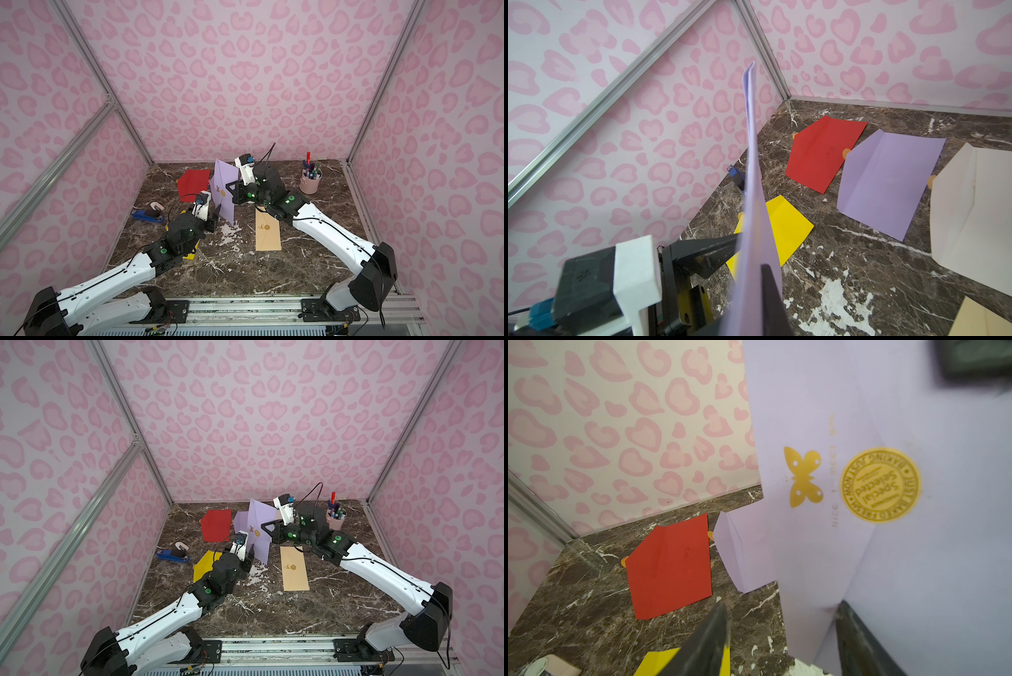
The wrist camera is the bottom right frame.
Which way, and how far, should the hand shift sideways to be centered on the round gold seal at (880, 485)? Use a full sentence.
The left/right displacement of the round gold seal at (880, 485) relative to the tool tip is 3.4 cm to the right.

